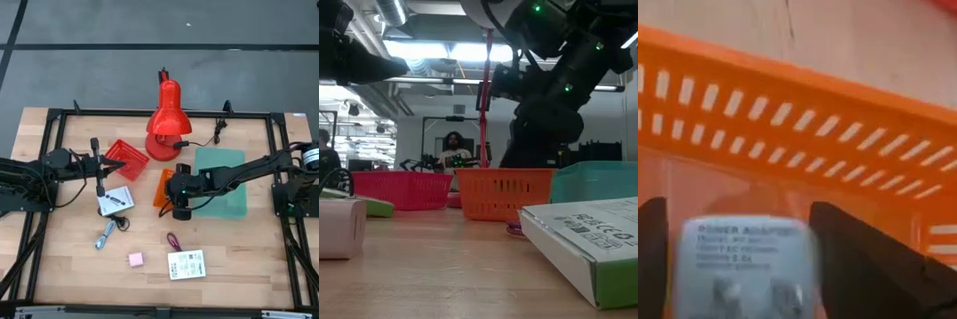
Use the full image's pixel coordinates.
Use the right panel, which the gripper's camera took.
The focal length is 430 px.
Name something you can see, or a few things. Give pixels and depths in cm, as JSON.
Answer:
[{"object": "white power adapter", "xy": [744, 285], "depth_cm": 9.3}]

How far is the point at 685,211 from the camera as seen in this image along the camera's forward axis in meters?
0.152

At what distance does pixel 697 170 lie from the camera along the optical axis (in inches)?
6.17

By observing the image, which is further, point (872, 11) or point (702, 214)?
point (872, 11)

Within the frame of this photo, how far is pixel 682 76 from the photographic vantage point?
4.56 inches

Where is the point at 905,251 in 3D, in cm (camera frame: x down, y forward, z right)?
(1.7, 8.8, 2.0)

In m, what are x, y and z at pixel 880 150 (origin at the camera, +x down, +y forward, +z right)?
(-0.003, 0.144, 0.025)

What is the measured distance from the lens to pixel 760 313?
0.304ft

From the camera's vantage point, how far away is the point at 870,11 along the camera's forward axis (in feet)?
0.665

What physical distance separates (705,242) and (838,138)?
0.061 m

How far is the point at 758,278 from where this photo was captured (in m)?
0.095

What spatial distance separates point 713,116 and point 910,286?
3.20 inches

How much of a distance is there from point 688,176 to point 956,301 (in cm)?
10.6

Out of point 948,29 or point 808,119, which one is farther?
point 948,29

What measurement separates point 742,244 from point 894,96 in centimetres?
5.9

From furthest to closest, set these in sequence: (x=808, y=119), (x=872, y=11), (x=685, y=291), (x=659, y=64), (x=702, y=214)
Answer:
(x=872, y=11), (x=702, y=214), (x=808, y=119), (x=659, y=64), (x=685, y=291)

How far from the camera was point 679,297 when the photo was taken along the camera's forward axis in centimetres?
9.0

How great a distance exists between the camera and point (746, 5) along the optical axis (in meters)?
0.183
